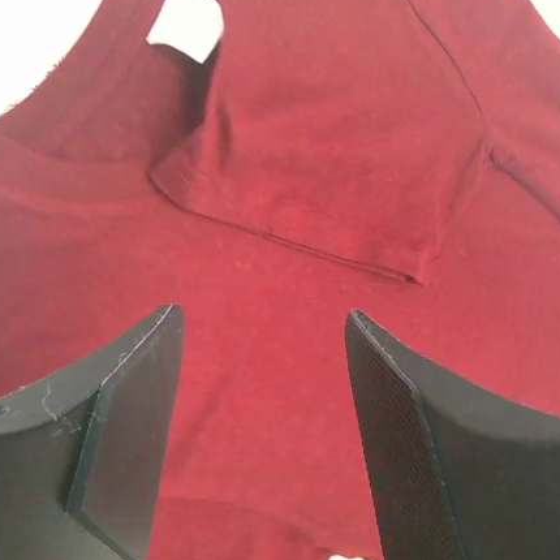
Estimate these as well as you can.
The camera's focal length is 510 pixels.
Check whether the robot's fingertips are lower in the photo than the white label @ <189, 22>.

yes

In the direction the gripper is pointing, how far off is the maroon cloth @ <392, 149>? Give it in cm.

16.0cm

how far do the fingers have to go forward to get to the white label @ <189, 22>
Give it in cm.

15.8cm

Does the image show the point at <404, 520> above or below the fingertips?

below

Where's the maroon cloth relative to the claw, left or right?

right

